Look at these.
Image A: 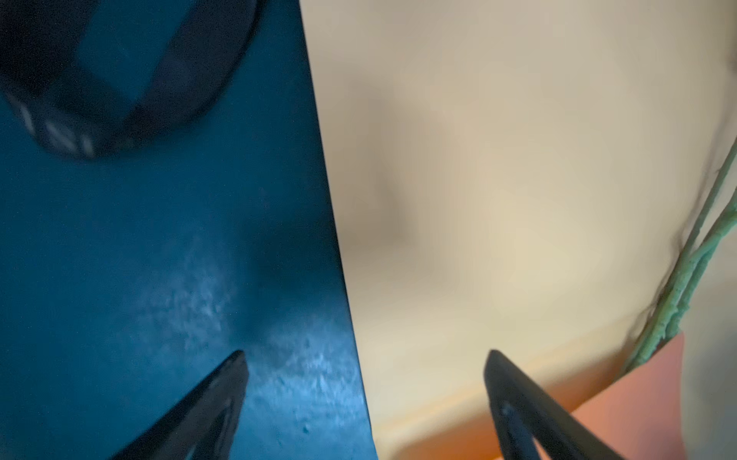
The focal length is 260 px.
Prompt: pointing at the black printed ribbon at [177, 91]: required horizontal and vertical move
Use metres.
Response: left 0.077 and up 0.086

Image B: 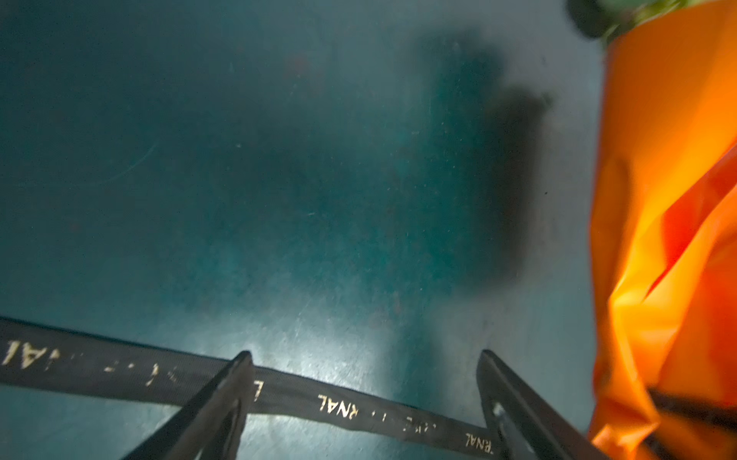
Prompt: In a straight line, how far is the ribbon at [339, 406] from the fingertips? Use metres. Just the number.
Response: 0.122

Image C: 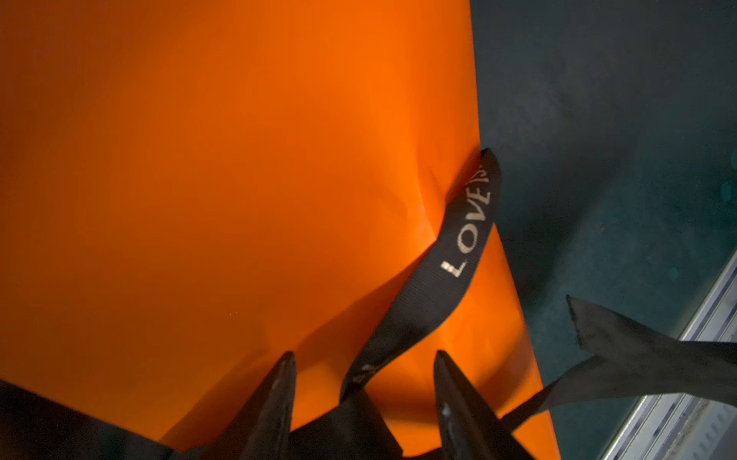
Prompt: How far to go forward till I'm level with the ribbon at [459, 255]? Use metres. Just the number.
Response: 0.030

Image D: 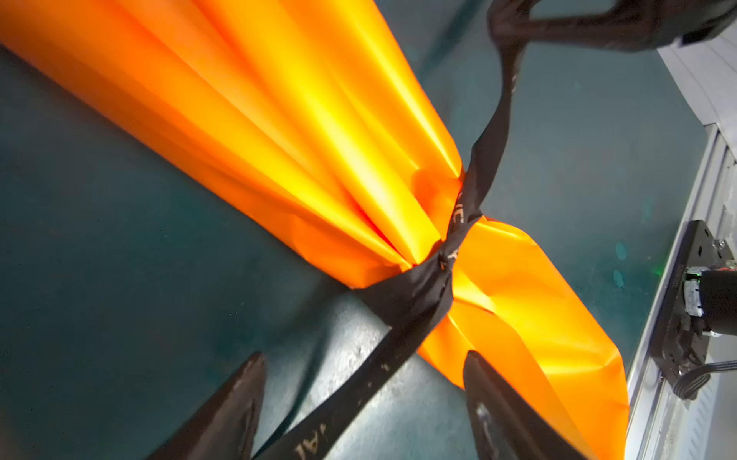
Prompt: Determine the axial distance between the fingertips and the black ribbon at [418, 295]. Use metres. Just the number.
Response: 0.028

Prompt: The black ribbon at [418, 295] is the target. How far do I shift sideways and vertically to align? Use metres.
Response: right 0.025 and up 0.009

